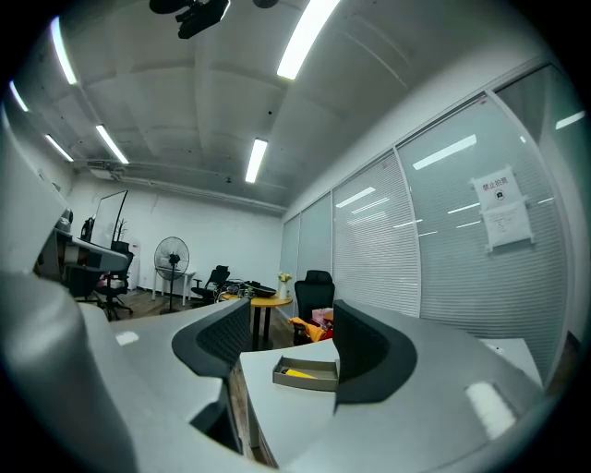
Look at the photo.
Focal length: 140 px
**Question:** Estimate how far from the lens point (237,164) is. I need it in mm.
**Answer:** 3298 mm.

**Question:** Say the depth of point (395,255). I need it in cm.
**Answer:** 103.0 cm.

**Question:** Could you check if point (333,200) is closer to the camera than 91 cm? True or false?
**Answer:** False.

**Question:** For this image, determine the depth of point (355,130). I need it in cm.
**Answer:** 164.1 cm.

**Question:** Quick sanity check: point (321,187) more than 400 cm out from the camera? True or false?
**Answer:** False.

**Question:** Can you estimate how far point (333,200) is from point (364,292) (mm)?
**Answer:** 1303 mm.

